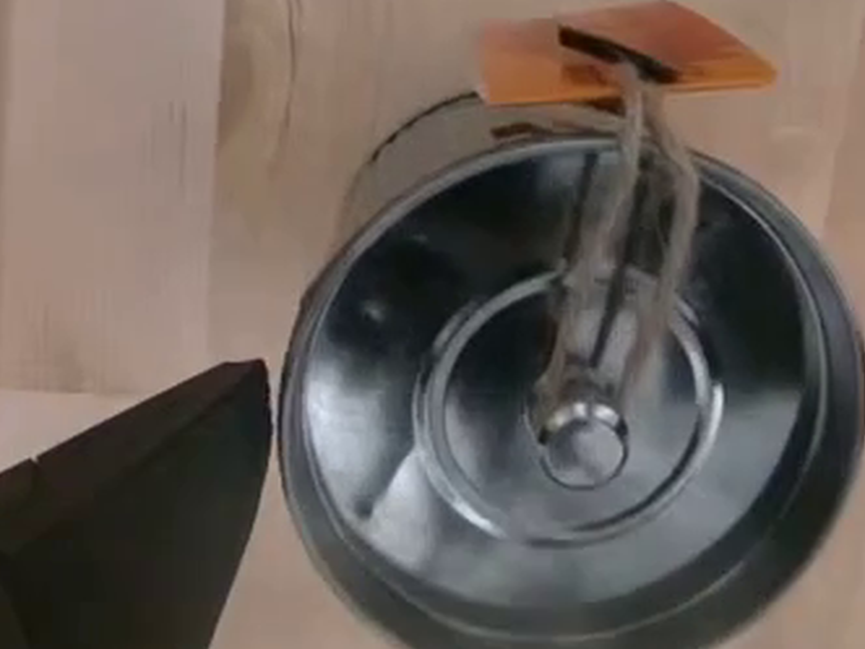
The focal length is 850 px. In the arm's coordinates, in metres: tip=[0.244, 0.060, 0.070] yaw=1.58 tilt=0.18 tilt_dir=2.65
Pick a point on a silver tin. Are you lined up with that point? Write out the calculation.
Silver tin: pixel (574, 418)
Spot straight below the gripper: (584, 387)
Offset right in the image ≈ -0.002 m
Offset up in the image ≈ -0.002 m
Image right, in the arm's axes = (cos(yaw), sin(yaw)) = (cos(1.58), sin(1.58)) = (-0.009, 1.000)
Image up, in the arm's axes = (-sin(yaw), cos(yaw)) = (-1.000, -0.009)
Move = offset right × image right + offset up × image up = -0.002 × (-0.009, 1.000) + (-0.002) × (-1.000, -0.009) = (0.002, -0.002) m
New position = tip + move = (0.244, 0.060) + (0.002, -0.002) = (0.246, 0.058) m
Distance to move = √(0.002² + (-0.002)²) = 0.003 m
Lined up (within 0.02 m)? 0.003 < 0.02, so yes
